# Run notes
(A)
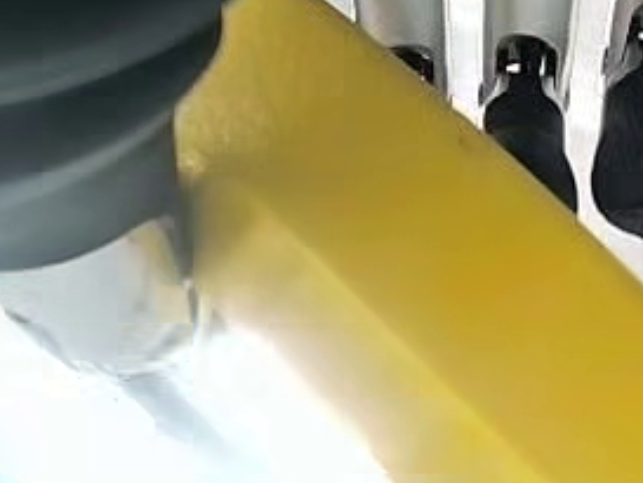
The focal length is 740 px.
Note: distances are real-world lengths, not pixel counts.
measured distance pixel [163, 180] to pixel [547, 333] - 4.8 cm
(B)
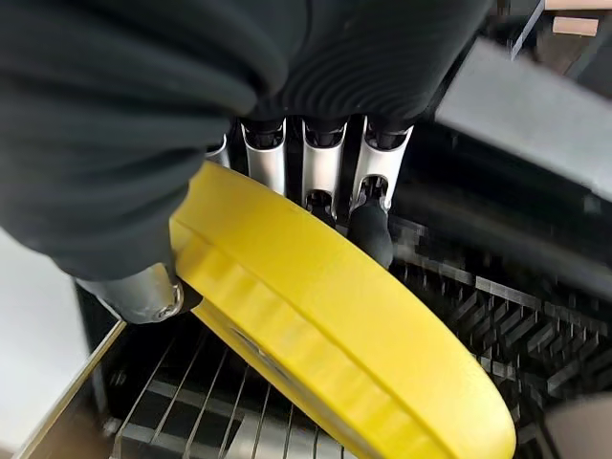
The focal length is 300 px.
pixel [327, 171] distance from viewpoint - 12.8 cm
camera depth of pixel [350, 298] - 8.4 cm
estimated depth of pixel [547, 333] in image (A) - 9.0 cm
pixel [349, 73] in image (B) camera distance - 7.0 cm
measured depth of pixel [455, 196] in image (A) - 8.9 cm
